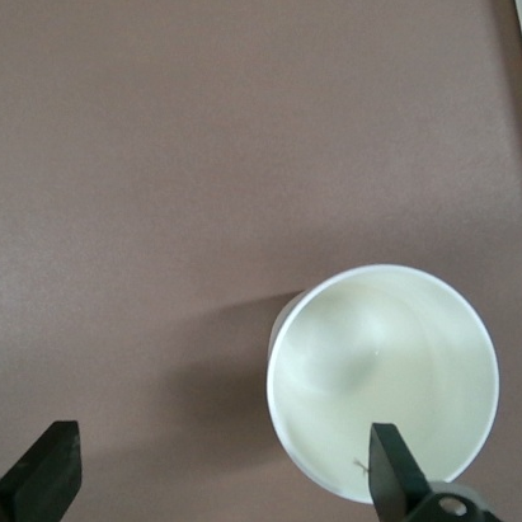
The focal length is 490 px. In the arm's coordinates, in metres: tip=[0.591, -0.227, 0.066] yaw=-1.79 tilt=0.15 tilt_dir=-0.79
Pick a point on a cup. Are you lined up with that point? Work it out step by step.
Cup: pixel (380, 344)
Where the gripper would land: (222, 399)
Gap right in the picture ≈ 0.078 m
Gap up in the picture ≈ 0.024 m
Picture right, in the arm's axes = (cos(yaw), sin(yaw)) = (cos(-1.79), sin(-1.79)) = (-0.217, -0.976)
Picture up, in the arm's axes = (-sin(yaw), cos(yaw)) = (0.976, -0.217)
Move = gap right × picture right + gap up × picture up = 0.078 × (-0.217, -0.976) + 0.024 × (0.976, -0.217) = (0.006, -0.081) m
New position = tip + move = (0.591, -0.227) + (0.006, -0.081) = (0.597, -0.308) m
Distance to move = √(0.006² + (-0.081)²) = 0.081 m
Lined up (within 0.02 m)? 0.081 ≥ 0.02, so no
